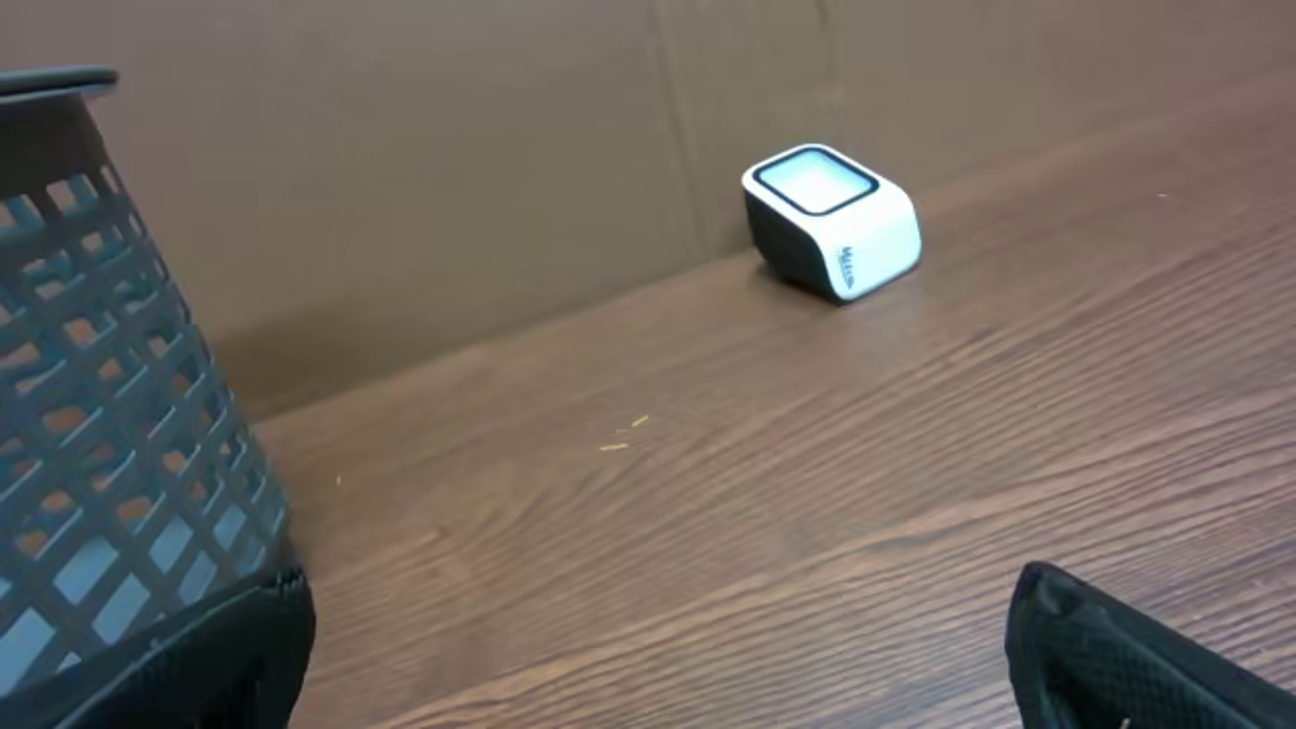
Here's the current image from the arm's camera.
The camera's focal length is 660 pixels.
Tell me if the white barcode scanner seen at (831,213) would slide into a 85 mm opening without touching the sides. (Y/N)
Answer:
N.
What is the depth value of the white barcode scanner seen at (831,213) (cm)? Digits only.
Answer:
47.9
